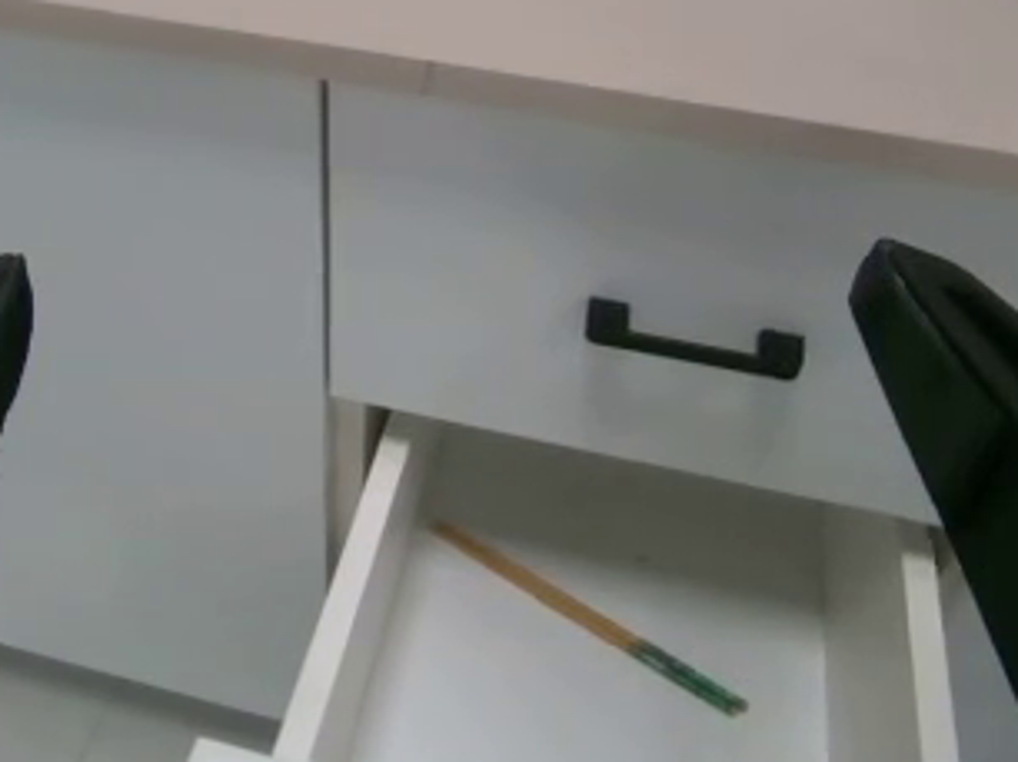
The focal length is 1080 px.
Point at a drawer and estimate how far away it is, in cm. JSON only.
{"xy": [490, 740], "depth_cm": 67.6}
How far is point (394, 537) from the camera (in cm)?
66.6
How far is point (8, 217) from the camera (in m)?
0.593
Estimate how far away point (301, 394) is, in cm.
63.1
